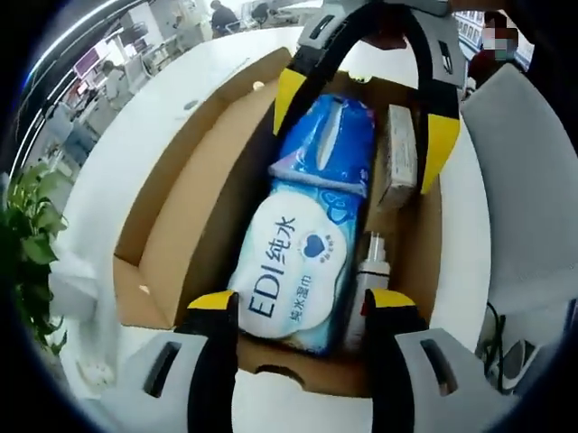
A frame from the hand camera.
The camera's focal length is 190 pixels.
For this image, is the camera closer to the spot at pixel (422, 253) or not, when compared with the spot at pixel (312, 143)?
yes

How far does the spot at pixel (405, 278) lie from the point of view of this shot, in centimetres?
13

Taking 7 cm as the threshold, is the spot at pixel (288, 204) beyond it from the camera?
yes

